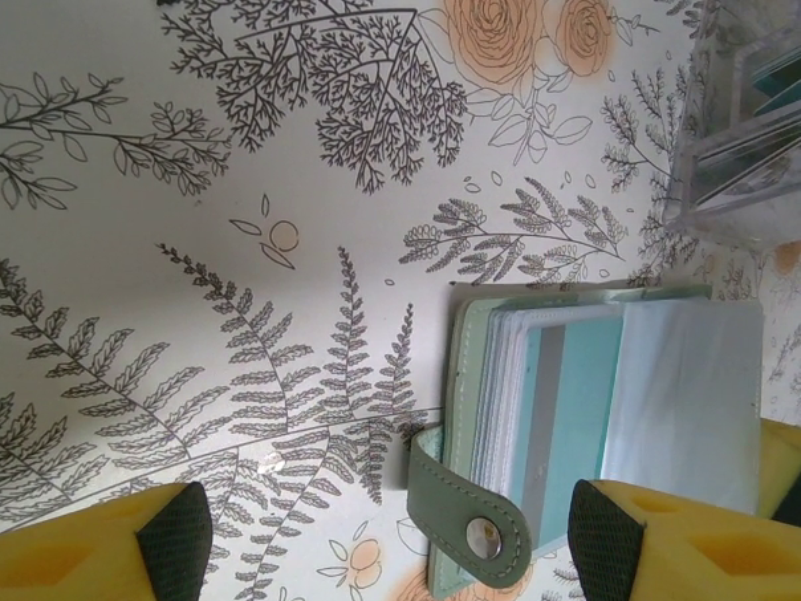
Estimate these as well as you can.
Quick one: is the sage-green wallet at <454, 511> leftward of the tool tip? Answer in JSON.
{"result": false}

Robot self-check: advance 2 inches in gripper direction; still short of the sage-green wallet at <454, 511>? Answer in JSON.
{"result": false}

